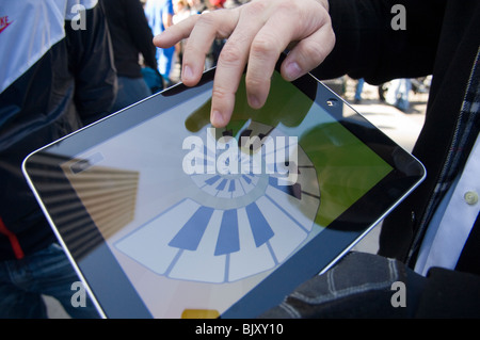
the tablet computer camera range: 34.9 centimetres.
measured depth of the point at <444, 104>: 40.1 centimetres.
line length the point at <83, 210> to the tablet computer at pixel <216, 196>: 9.8 centimetres.
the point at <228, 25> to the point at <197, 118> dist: 9.1 centimetres.
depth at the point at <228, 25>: 40.2 centimetres.
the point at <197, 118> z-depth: 38.9 centimetres.
